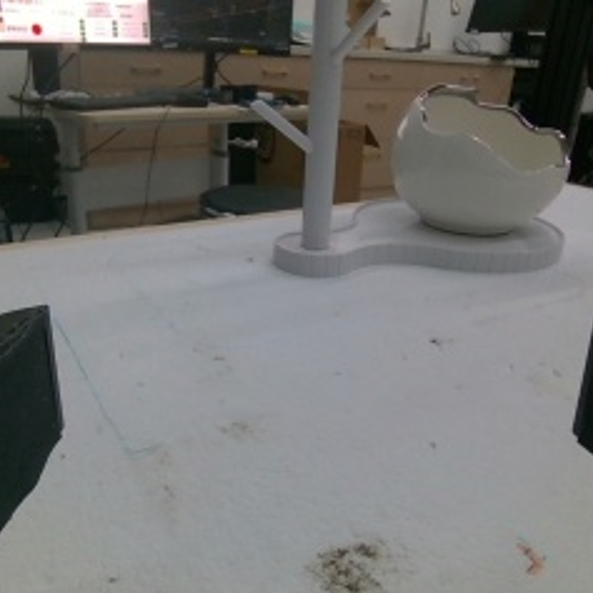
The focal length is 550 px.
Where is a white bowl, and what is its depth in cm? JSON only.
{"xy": [479, 166], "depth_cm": 38.2}
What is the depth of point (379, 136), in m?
3.08
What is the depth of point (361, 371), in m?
0.26
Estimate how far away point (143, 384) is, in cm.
24.5
